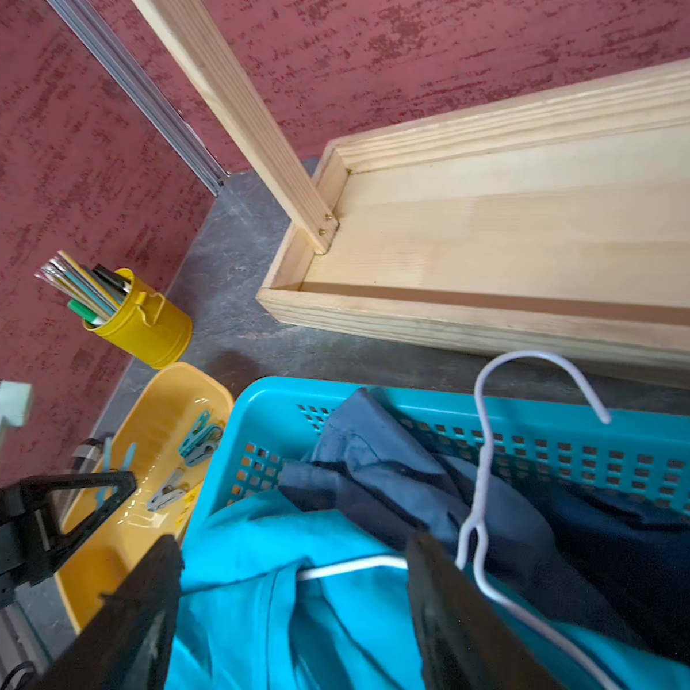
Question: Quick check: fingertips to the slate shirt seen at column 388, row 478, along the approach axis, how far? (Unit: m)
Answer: 0.111 m.

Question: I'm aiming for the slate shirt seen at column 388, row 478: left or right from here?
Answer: Right.

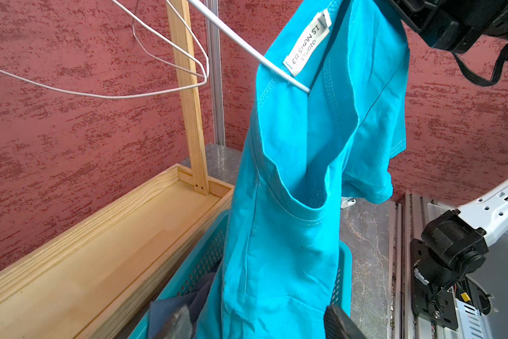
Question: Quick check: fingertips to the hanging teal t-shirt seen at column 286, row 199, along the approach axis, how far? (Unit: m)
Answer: 0.100 m.

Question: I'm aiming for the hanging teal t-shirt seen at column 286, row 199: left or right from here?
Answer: Right.

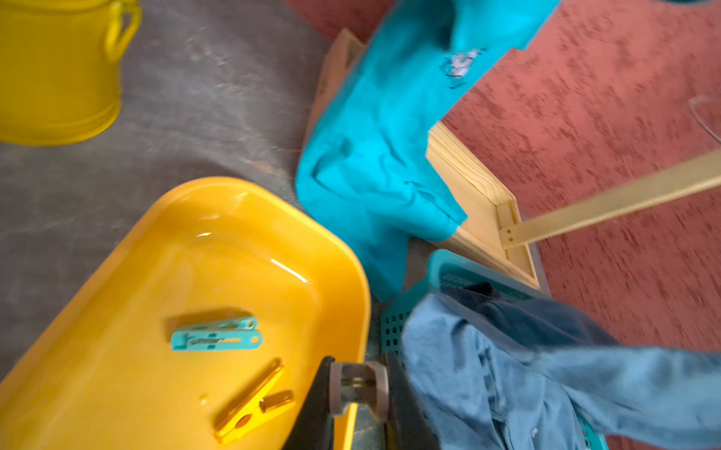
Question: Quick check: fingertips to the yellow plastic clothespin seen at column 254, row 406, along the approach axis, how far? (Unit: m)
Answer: 0.043 m.

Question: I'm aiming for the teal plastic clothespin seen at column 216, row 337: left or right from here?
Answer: Left.

